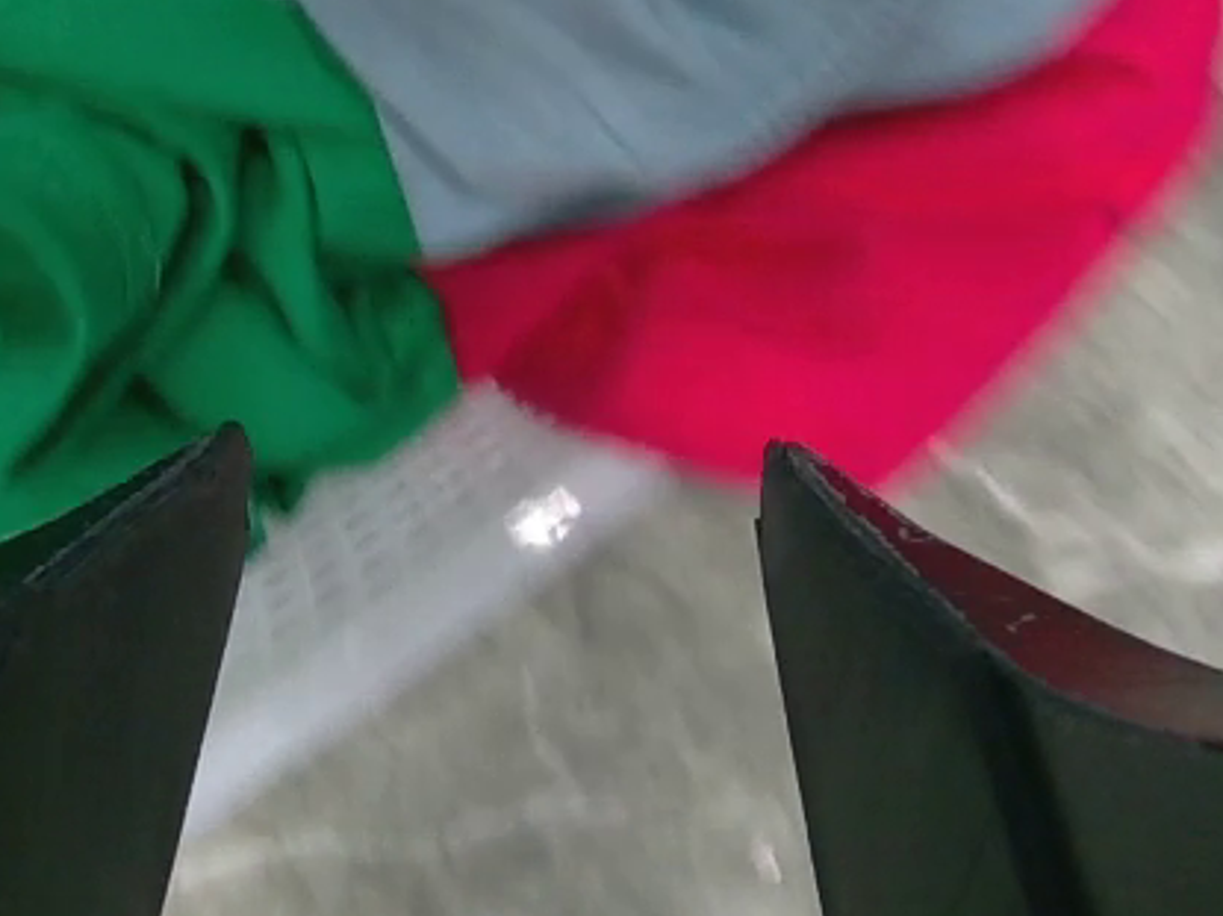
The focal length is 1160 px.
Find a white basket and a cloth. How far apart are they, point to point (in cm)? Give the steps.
White basket: pixel (405, 555), depth ≈ 20.7 cm
Cloth: pixel (835, 301), depth ≈ 19.8 cm
Gap in the image plane ≈ 8.7 cm
Depth gap = 20.7 - 19.8 = 0.9 cm
Straight-line distance = sqrt(gap in the image plane^2 + depth gap^2) = sqrt(8.7^2 + 0.9^2) = 8.7 cm
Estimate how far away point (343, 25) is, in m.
0.163
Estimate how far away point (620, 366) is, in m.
0.204
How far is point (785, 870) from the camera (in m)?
0.314
